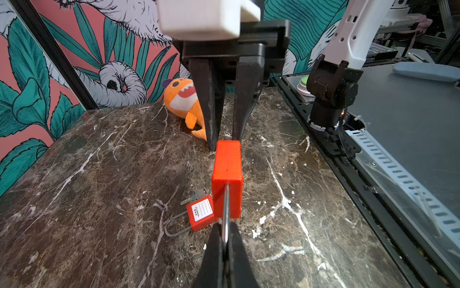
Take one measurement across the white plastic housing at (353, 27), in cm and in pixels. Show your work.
Real size ≈ 6.2 cm
Edges: (340, 21), (374, 37)
Size in pixels = √((374 − 340)² + (37 − 21)²) = 38 px
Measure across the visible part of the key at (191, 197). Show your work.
Real size ≈ 5.0 cm
Edges: (180, 203), (205, 191)
Size in pixels = √((205 − 180)² + (203 − 191)²) = 28 px
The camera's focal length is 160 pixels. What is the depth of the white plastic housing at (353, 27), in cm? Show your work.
Distance = focal length × real size ÷ size in pixels = 160 × 6.2 ÷ 38 = 26.1 cm
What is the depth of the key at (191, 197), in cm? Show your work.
Distance = focal length × real size ÷ size in pixels = 160 × 5.0 ÷ 28 = 28.6 cm
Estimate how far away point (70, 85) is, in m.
0.580
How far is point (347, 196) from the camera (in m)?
0.284
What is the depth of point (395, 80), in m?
0.539
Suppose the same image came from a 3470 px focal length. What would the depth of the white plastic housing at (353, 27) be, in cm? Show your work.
Distance = focal length × real size ÷ size in pixels = 3470 × 6.2 ÷ 38 = 566.2 cm
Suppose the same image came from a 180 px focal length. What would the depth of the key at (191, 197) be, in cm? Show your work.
Distance = focal length × real size ÷ size in pixels = 180 × 5.0 ÷ 28 = 32.1 cm
